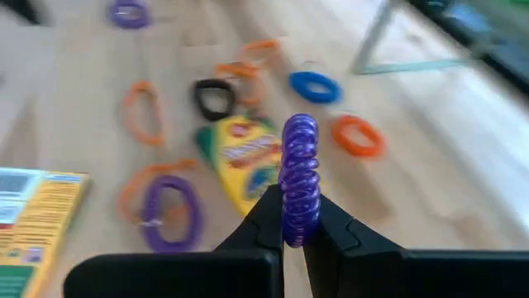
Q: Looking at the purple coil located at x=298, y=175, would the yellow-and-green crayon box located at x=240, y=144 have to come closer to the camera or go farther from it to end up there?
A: closer
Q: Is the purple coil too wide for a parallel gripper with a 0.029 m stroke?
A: No
